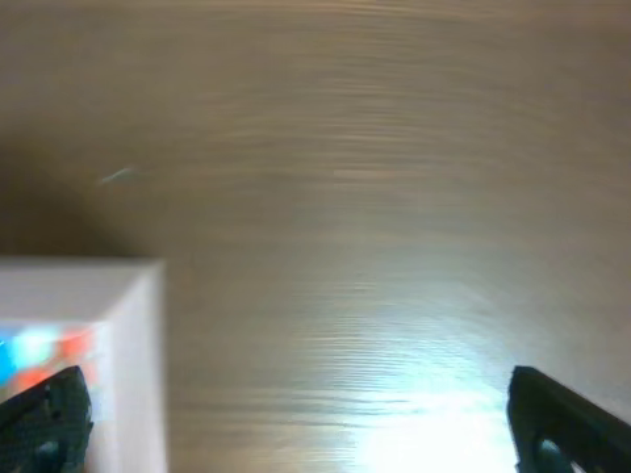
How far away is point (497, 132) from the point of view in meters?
0.28

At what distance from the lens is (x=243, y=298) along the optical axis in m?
0.28

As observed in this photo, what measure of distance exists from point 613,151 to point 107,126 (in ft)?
1.05

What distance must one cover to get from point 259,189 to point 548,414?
0.21 meters

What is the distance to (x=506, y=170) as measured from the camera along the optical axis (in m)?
0.28

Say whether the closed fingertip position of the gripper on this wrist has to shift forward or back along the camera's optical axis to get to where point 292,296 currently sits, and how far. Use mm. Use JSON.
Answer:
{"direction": "forward", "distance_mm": 185}

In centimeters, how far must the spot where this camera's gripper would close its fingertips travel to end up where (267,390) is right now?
21.0

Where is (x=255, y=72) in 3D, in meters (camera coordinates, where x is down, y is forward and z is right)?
(-0.097, 0.250, -0.036)

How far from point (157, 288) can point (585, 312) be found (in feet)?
0.96

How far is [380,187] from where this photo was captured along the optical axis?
0.896 feet

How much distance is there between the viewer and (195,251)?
0.27 metres

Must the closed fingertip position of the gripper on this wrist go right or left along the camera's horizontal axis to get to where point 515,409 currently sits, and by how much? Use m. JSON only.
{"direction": "right", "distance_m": 0.047}

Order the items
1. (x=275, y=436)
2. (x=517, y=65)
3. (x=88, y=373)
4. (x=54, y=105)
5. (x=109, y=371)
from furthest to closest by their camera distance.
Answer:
1. (x=275, y=436)
2. (x=517, y=65)
3. (x=54, y=105)
4. (x=88, y=373)
5. (x=109, y=371)

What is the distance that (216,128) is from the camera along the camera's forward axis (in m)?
0.25

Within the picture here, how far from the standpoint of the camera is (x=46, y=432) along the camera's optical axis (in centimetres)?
8.0

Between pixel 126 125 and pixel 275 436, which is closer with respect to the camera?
pixel 126 125

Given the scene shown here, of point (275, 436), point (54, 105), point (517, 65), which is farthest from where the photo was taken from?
point (275, 436)

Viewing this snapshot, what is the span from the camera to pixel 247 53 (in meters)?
0.25

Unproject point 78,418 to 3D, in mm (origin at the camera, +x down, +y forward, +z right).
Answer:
(41, 91, -53)

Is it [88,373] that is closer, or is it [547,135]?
[88,373]

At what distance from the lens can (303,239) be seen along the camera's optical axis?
27.3cm

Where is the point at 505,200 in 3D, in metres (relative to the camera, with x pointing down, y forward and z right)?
(-0.024, 0.286, 0.123)

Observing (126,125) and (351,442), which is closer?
(126,125)

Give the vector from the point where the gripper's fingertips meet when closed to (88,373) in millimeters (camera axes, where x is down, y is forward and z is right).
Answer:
(37, 117, -111)

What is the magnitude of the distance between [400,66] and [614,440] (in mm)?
238

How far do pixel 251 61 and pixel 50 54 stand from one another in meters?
0.12

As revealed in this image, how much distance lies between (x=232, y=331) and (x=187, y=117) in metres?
0.14
